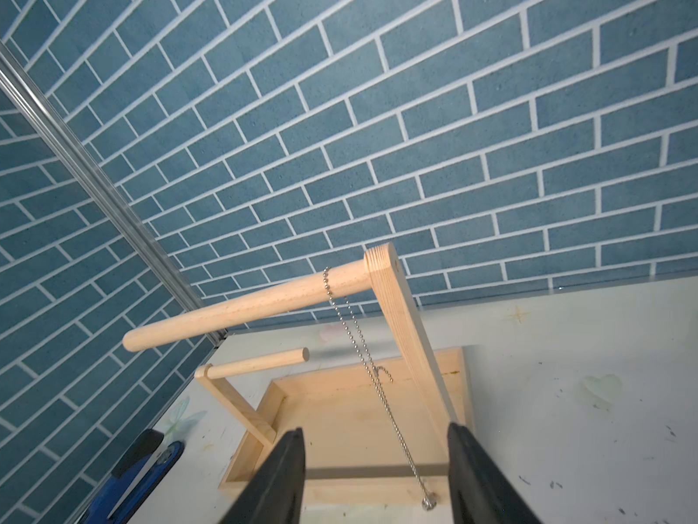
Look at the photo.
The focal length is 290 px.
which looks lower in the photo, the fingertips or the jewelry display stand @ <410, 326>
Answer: the fingertips
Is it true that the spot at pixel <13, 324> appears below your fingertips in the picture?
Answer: no
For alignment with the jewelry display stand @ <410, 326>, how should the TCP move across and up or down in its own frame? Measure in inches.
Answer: right: 1.0in, then down: 1.0in
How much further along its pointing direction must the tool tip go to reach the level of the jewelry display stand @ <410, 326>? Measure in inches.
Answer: approximately 3.6in
